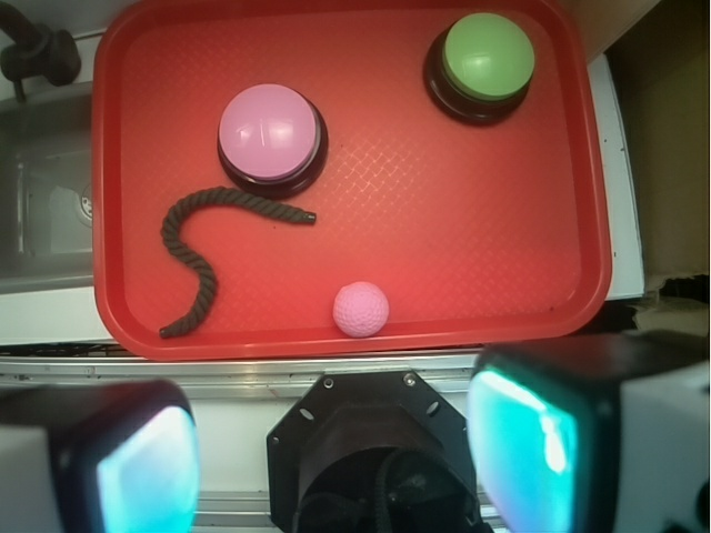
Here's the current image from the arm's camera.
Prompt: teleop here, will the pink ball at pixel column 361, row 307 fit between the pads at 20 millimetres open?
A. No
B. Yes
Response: A

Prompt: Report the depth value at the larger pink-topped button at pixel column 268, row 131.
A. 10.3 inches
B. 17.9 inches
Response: A

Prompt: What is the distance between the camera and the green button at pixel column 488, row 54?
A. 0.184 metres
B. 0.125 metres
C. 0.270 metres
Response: C

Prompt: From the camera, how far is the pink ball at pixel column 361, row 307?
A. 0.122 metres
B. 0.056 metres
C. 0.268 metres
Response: C

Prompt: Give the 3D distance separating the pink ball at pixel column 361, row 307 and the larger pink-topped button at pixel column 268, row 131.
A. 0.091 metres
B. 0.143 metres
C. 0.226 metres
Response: B

